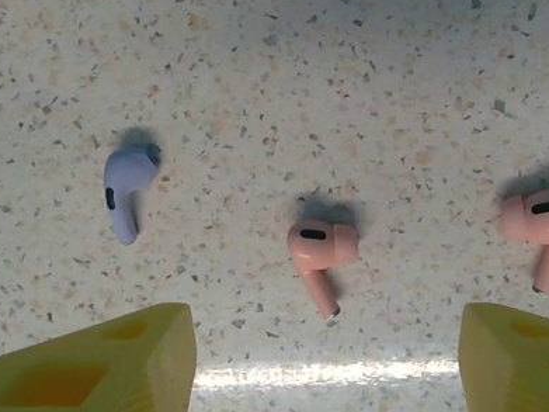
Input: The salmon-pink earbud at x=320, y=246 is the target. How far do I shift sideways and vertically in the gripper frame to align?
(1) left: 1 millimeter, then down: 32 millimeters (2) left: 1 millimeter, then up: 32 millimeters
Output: (1) left: 1 millimeter, then down: 32 millimeters
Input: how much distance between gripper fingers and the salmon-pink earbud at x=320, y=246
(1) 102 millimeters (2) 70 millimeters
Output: (2) 70 millimeters
